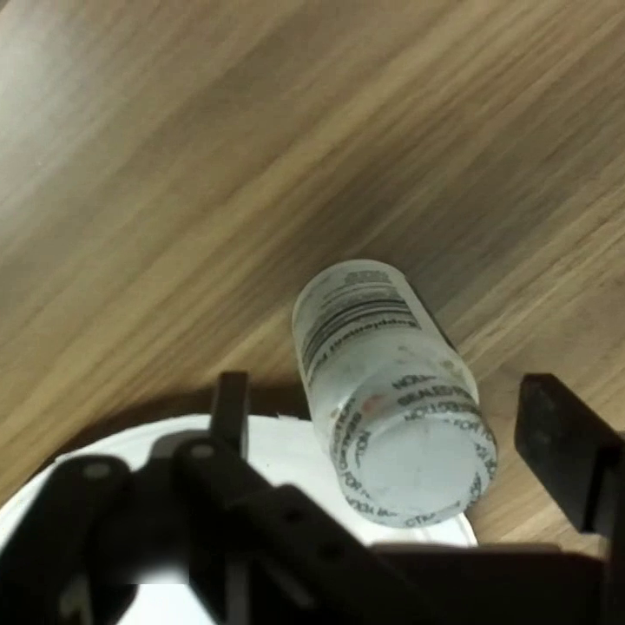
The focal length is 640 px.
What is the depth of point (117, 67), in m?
0.186
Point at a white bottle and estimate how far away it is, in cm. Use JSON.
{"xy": [399, 426], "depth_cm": 15.0}
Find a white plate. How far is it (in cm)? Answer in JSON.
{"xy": [287, 457], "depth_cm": 24.3}
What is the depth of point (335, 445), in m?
0.159
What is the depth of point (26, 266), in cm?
21.2
